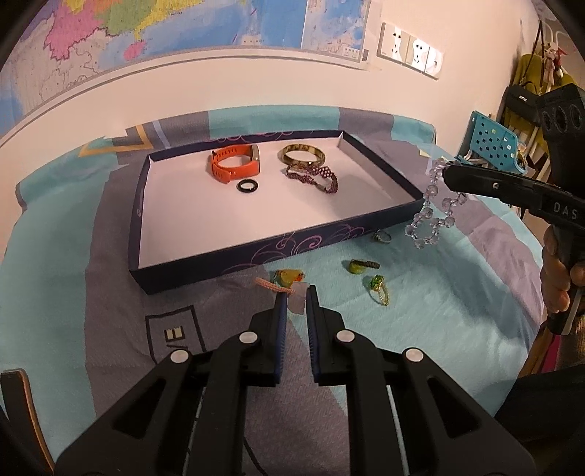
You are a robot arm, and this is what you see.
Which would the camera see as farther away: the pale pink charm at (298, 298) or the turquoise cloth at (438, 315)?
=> the turquoise cloth
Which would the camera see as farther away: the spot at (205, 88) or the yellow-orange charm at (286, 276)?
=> the spot at (205, 88)
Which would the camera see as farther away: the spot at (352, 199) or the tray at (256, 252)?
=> the spot at (352, 199)
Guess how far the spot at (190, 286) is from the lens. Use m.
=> roughly 0.156 metres
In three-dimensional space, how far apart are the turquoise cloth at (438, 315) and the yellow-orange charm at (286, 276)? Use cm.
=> roughly 13.9 centimetres
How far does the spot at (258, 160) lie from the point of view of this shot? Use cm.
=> roughly 24.7 centimetres
